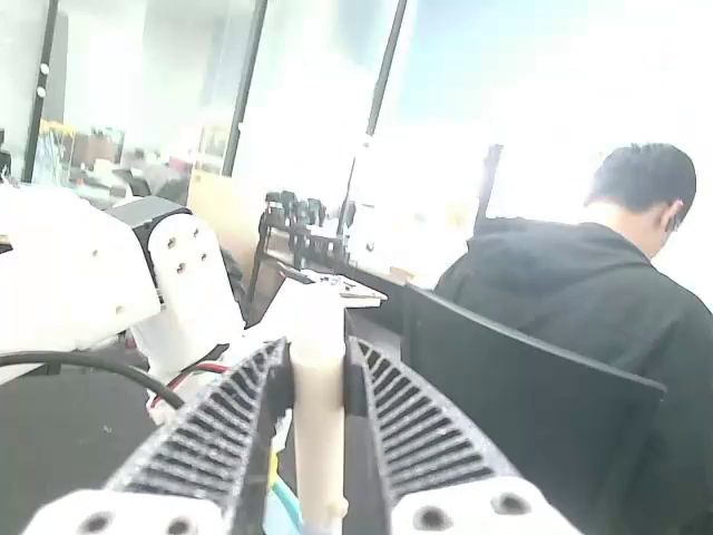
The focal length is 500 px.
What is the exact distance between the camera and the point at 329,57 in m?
3.599

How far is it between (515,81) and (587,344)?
2.521 meters

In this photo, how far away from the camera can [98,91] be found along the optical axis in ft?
9.993

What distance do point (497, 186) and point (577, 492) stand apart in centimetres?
244.8

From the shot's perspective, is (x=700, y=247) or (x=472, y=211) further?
(x=472, y=211)

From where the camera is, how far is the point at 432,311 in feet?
2.887

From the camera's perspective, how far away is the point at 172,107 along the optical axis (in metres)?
3.279

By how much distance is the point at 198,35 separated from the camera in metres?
3.244

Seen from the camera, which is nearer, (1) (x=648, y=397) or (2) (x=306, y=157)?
(1) (x=648, y=397)

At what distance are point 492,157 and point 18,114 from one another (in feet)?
8.962

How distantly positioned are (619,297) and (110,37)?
319.7 centimetres

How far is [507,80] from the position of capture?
2964 mm

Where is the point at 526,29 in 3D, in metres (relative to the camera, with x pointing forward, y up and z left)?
(2.889, 1.317, -1.003)

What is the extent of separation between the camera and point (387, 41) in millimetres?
3709

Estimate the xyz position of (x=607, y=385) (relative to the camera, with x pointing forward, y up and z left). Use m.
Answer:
(0.689, -0.168, -0.350)

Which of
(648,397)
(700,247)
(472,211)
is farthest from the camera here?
(472,211)

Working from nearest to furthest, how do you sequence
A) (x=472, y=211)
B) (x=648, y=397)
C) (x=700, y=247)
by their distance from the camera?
(x=648, y=397) < (x=700, y=247) < (x=472, y=211)

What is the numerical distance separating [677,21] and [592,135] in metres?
0.601

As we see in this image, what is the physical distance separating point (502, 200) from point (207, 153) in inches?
76.95

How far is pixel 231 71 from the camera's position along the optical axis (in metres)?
3.375

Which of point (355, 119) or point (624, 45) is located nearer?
point (624, 45)

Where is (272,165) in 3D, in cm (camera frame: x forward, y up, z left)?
(360.0, 68.1, 55.3)

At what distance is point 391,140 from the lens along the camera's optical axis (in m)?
3.628
